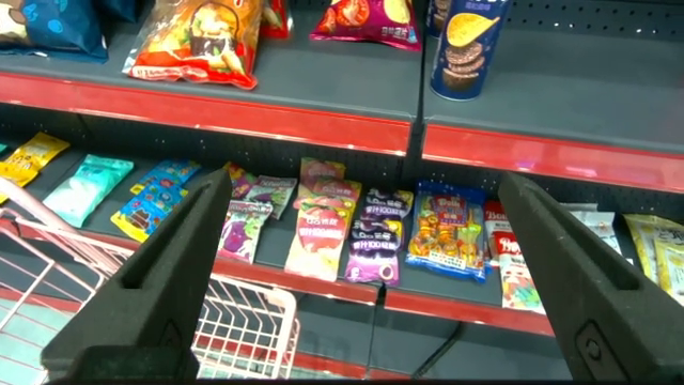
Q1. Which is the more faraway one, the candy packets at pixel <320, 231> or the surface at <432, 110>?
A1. The candy packets at pixel <320, 231>.

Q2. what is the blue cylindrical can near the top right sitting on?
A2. It's standing on the upper grey shelf, just behind the red front edge.

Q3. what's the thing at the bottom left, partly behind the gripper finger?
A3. a white wire shopping cart or basket

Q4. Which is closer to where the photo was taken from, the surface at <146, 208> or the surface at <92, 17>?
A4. The surface at <92, 17>.

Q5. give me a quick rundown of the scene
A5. Two dark gripper fingers reach toward store-style shelves with red front edges. The lower shelf holds a row of colorful snack packets, and the upper one has larger bags and a blue can. A white wire cart or basket is in front at the lower left.

